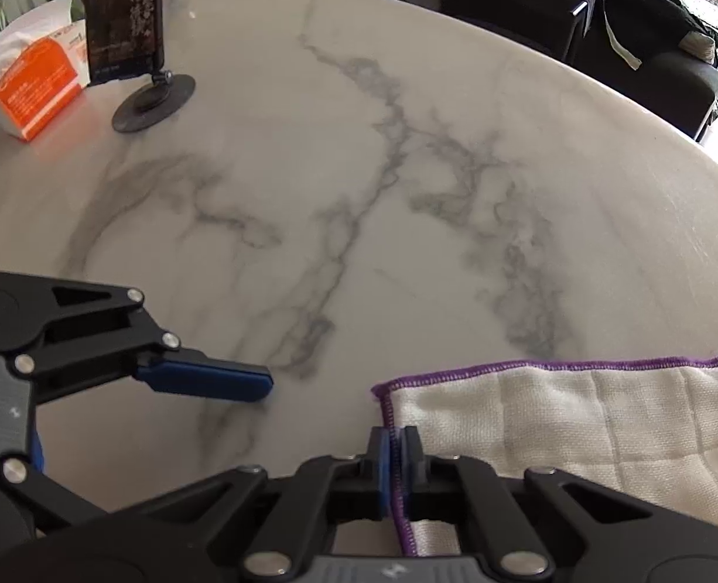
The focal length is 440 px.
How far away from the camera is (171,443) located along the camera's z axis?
0.24 metres

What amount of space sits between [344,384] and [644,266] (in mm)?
248

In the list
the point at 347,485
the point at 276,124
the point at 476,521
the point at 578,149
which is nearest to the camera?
the point at 476,521

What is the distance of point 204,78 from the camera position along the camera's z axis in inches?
19.90

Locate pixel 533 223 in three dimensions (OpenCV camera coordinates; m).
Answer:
(0.135, -0.055, 0.319)

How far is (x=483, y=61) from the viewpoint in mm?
487

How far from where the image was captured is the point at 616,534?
0.05 metres

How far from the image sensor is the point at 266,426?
240mm

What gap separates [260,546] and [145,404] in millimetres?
231

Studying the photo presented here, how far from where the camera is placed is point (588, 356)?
0.825 feet

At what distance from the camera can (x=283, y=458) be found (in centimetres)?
22.8

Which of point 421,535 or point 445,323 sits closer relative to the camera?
point 421,535

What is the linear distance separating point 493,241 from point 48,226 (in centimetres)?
42.7

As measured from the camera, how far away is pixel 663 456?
0.20 meters

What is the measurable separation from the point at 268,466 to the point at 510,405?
5.52 inches

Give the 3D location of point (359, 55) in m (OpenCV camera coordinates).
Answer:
(-0.006, -0.305, 0.506)

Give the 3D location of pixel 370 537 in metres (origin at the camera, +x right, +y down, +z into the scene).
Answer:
(0.004, 0.125, 0.199)

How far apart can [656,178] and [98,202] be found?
1.816 ft

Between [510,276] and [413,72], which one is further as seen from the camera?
[413,72]

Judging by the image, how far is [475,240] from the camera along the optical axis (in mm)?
313

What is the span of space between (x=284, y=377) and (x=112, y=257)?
19.8 centimetres

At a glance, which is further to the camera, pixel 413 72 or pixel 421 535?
pixel 413 72

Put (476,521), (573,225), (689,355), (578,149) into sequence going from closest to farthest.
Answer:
1. (476,521)
2. (689,355)
3. (573,225)
4. (578,149)
